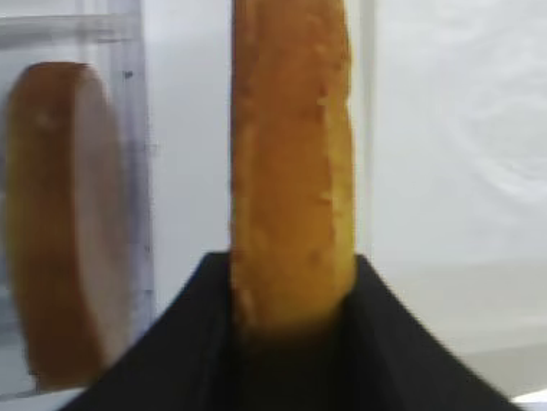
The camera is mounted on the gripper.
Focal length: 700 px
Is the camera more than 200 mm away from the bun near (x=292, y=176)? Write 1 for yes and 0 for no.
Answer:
0
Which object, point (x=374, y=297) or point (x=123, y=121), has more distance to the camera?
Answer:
point (x=123, y=121)
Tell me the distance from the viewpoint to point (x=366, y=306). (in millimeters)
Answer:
It's 98 mm away.
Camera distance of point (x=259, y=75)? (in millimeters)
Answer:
I'd estimate 101 mm.
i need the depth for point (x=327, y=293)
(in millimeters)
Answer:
Depth: 102 mm.
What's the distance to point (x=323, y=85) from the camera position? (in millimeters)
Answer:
About 101 mm from the camera.
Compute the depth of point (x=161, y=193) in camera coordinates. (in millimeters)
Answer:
Estimated at 276 mm.
